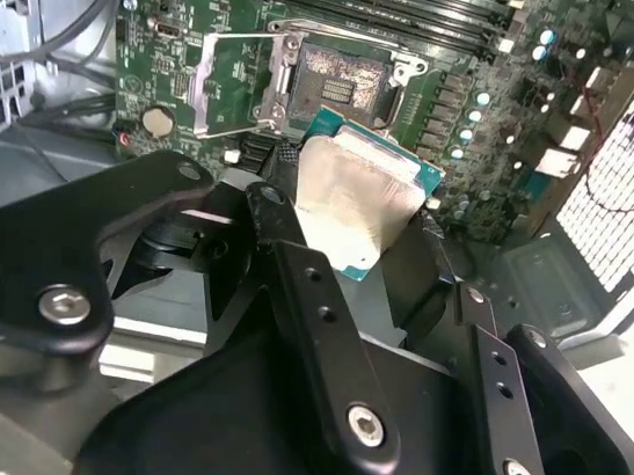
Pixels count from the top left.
> Is the cpu cover at x=237, y=82 less than 17 cm from the camera? True or false?
False
> Is point x=21, y=300 less than 9 cm from the camera? True or false?
True
> Is point x=93, y=235 less than 3 cm from the camera? True or false?
False
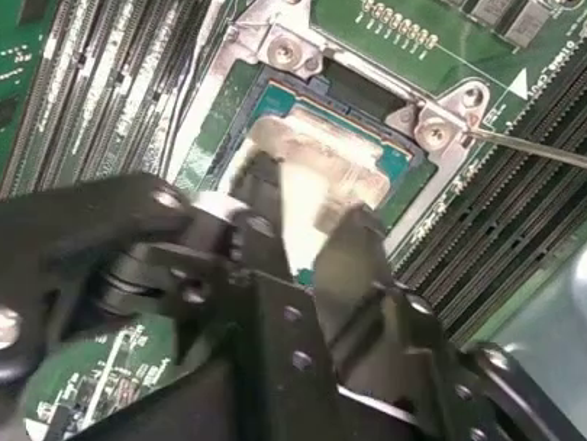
> Is the socket bracket at x=284, y=41 less than 22 cm from the camera? True or false?
True
> Is the cpu at x=315, y=151 less than 30 cm from the camera? True or false?
True
> Is point x=358, y=61 less than 9.7 cm from the camera? True or false?
False
